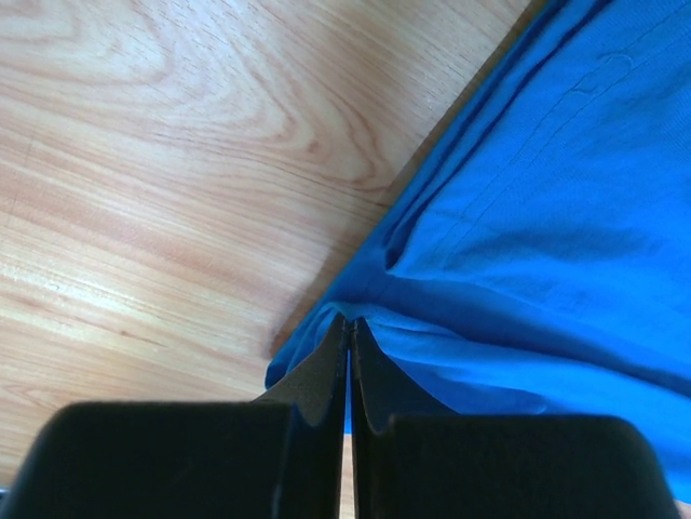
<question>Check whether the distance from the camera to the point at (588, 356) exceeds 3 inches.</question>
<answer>yes</answer>
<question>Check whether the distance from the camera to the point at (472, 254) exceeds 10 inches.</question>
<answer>no</answer>
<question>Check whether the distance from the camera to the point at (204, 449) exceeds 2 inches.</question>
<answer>no</answer>
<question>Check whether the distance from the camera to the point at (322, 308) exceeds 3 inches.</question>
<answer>yes</answer>
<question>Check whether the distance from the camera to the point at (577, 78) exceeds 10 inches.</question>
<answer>no</answer>
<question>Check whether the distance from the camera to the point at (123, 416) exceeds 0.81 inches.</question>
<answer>yes</answer>
